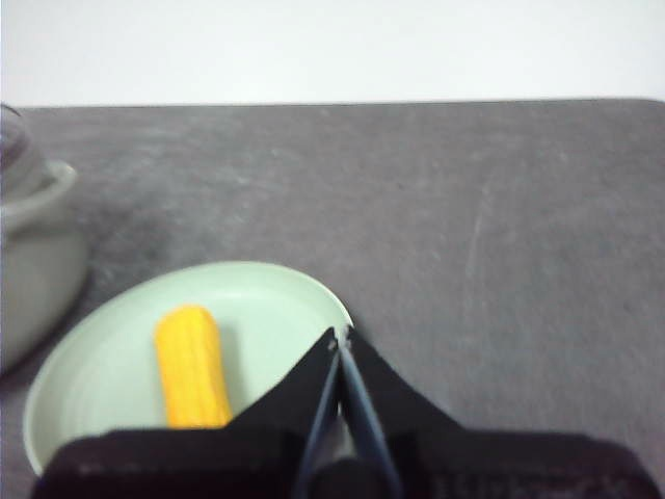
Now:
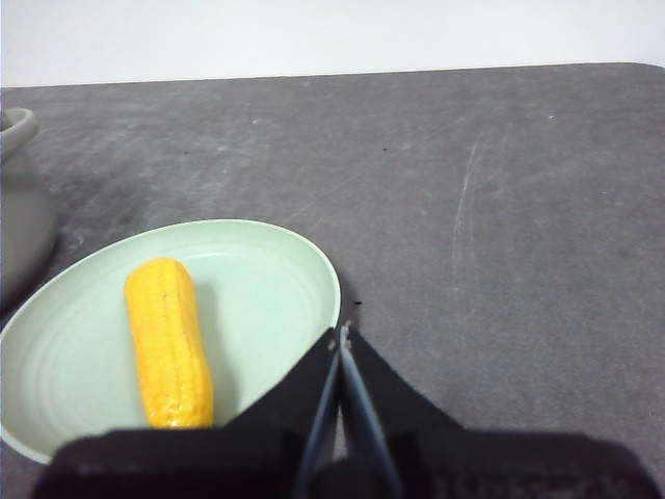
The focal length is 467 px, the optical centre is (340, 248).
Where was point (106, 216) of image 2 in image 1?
[133, 250]
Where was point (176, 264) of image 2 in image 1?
[201, 311]
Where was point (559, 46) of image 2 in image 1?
[573, 80]
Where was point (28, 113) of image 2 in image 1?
[70, 170]
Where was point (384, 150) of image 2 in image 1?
[399, 187]
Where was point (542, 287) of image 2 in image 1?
[550, 340]
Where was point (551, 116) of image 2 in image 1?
[563, 156]
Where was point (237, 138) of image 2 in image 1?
[257, 170]
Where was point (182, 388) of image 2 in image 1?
hidden
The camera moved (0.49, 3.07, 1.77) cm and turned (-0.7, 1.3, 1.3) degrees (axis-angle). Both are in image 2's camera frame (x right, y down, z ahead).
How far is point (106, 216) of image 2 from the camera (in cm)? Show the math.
In image 1: (133, 250)
Lens distortion: small
Corrected for the turn = (133, 250) rotated by (0.7, -1.3, -1.3) degrees = (120, 249)
Disparity in y = 249 - 216 = 33 px
Pixels from centre = 249 - 248 = 1 px
Depth = (focal length × move down - pixels from centre × move ahead) / disparity = (467 × 3.07 - 1 × 1.77) / 33 = (1433.69 - 1.77) / 33 = 1431.92 / 33 = 43.4 cm
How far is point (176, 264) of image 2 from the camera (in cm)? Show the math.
In image 1: (201, 311)
Lens distortion: small
Corrected for the turn = (201, 311) rotated by (0.7, -1.3, -1.3) degrees = (191, 309)
Disparity in y = 309 - 264 = 45 px
Pixels from centre = 309 - 248 = 61 px
Depth = (focal length × move down - pixels from centre × move ahead) / disparity = (467 × 3.07 - 61 × 1.77) / 45 = (1433.69 - 107.97) / 45 = 1325.72 / 45 = 29.5 cm
